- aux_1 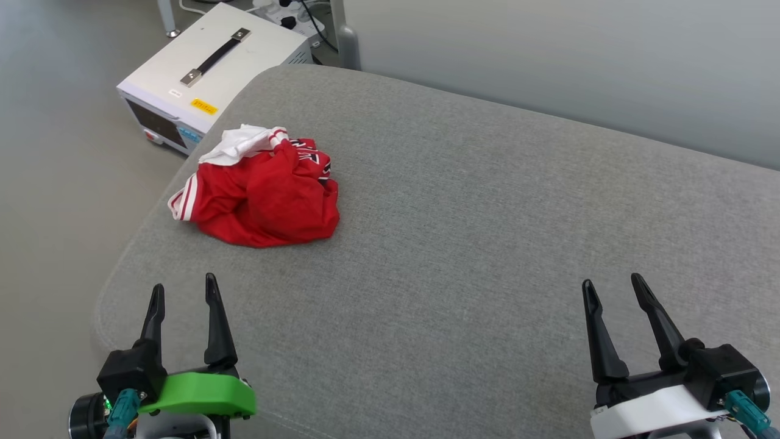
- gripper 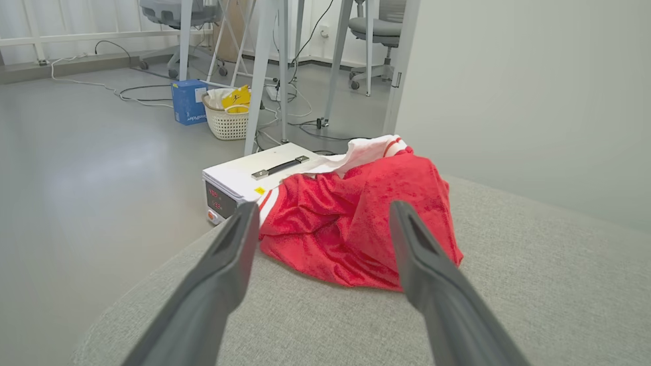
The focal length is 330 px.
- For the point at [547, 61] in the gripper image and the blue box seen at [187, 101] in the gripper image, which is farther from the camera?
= blue box seen at [187, 101] in the gripper image
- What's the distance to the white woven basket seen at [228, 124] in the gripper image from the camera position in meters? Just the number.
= 1.46
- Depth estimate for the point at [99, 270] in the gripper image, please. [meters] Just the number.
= 0.77
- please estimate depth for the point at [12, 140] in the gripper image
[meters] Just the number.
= 1.36
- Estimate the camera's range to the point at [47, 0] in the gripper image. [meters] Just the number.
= 2.04
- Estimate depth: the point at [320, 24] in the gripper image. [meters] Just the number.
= 2.96
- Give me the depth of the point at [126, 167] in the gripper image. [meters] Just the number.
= 1.23
